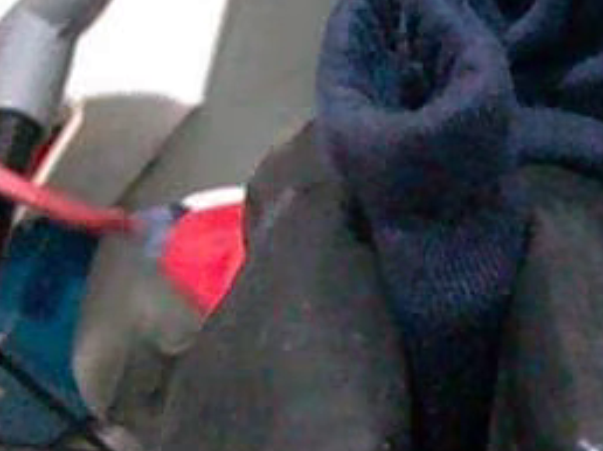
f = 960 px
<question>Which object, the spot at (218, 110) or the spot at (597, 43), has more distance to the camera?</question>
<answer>spot at (218, 110)</answer>
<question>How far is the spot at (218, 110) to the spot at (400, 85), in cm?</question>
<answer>78.5</answer>
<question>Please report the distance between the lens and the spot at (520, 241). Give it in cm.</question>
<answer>6.9</answer>
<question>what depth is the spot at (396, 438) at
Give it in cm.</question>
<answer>5.6</answer>
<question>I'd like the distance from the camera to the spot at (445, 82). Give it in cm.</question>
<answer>6.9</answer>
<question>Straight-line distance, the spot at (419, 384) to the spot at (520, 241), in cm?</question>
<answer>1.2</answer>
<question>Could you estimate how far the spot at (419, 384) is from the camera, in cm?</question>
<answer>6.8</answer>
